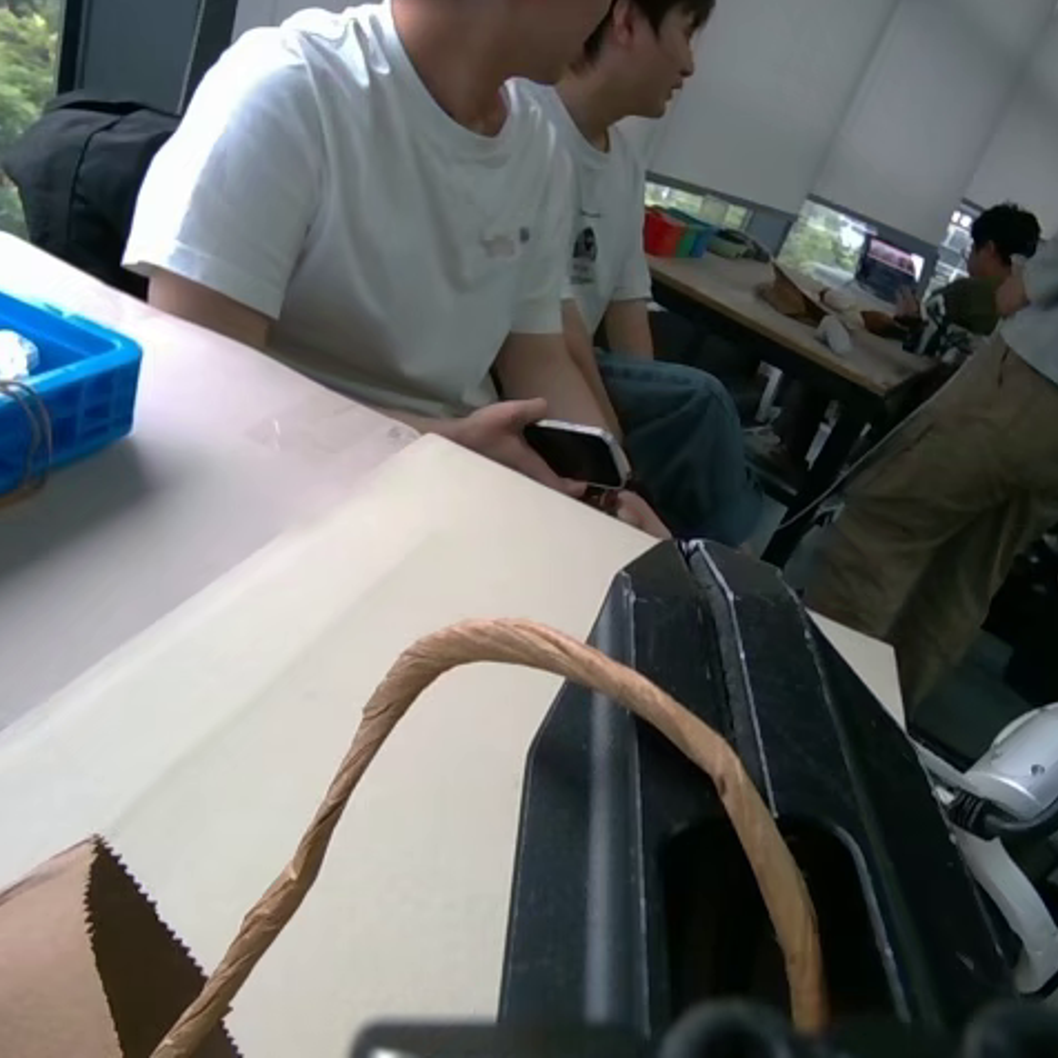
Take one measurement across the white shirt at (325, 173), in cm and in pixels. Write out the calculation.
True size ≈ 40.8 cm
Opposite edges: (197, 96), (560, 315)
Apparent size = √((560 - 197)² + (315 - 96)²) = 424 px
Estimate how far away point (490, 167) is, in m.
0.821
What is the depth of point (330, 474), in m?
0.574
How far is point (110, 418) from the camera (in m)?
0.487
